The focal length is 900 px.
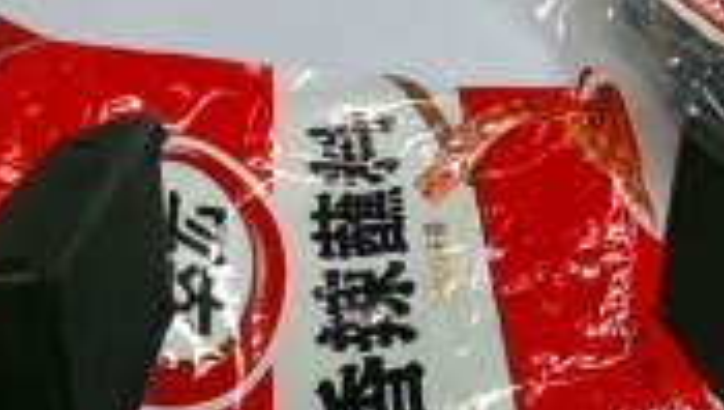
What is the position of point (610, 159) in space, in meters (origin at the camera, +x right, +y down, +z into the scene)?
(0.071, -0.013, 0.258)

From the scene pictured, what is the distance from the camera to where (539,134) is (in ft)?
0.875

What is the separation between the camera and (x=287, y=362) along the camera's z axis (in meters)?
0.228

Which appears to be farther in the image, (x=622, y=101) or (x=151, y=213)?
(x=622, y=101)

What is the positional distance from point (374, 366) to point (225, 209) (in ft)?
0.215

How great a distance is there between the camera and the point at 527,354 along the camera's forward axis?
0.222 m

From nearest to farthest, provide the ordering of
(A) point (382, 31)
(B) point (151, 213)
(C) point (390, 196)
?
(B) point (151, 213) → (C) point (390, 196) → (A) point (382, 31)

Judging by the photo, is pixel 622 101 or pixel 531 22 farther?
pixel 531 22

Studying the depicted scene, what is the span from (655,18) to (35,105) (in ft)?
0.655

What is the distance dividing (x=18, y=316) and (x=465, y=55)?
0.825ft

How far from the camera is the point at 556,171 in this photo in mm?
258

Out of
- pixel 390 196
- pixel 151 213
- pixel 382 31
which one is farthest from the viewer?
pixel 382 31

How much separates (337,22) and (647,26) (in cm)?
10.5

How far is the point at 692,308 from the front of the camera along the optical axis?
0.338 feet

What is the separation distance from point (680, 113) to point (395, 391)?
12.7 centimetres

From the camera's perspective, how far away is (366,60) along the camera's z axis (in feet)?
1.004

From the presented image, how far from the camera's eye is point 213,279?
24.2 centimetres

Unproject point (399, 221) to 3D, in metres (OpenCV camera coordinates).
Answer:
(0.011, 0.005, 0.254)

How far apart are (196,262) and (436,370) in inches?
2.84

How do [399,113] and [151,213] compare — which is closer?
[151,213]

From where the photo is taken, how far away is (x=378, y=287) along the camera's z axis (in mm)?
241

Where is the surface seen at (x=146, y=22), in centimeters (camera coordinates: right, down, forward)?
(-7.4, -6.3, 31.1)

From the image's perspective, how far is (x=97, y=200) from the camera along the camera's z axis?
8.6 cm
